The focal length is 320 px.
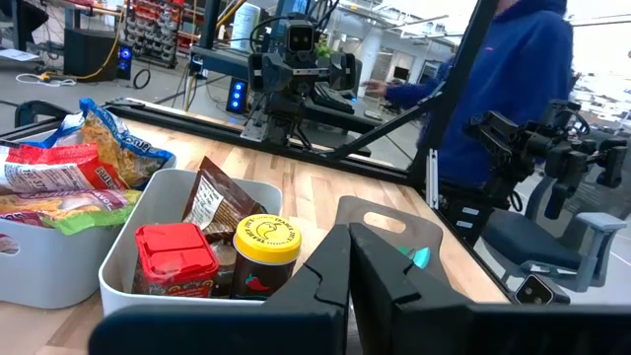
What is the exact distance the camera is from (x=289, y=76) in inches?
19.69

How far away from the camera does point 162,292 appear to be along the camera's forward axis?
20.0 cm

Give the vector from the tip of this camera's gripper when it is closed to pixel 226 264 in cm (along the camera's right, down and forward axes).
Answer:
(-8.1, 4.6, 13.8)

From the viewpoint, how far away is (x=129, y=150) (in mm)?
328

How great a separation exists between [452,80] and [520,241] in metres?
1.19

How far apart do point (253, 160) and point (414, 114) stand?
0.38m

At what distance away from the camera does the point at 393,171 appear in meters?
0.82

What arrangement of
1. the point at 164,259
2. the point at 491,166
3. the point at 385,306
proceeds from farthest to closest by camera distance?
the point at 491,166, the point at 164,259, the point at 385,306

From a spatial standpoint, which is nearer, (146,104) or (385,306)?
(385,306)

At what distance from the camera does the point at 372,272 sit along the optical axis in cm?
7.4

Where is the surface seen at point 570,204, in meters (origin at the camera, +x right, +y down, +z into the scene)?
(1.339, 0.127, 1.679)

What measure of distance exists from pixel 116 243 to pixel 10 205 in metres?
0.09

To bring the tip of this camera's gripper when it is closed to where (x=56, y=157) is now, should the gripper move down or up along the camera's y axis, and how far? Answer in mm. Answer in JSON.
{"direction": "up", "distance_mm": 38}

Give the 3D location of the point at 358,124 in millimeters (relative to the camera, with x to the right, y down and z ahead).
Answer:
(152, -213, 1216)

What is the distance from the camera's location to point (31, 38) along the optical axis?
3.91 metres

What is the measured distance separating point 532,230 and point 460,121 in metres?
1.26

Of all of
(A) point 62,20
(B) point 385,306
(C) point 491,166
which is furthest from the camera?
(A) point 62,20

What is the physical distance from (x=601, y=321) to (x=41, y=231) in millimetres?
287

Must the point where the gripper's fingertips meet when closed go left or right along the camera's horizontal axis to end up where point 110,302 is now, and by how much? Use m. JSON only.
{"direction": "left", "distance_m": 0.132}

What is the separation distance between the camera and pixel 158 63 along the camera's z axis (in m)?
5.21

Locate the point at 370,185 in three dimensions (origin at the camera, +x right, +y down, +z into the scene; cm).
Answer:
(11.7, 1.2, 72.3)

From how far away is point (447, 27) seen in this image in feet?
12.49

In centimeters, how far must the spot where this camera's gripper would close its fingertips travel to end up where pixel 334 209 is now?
44.5

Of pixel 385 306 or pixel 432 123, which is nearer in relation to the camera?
pixel 385 306

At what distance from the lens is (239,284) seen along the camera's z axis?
0.742ft

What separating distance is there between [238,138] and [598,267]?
169.5 cm
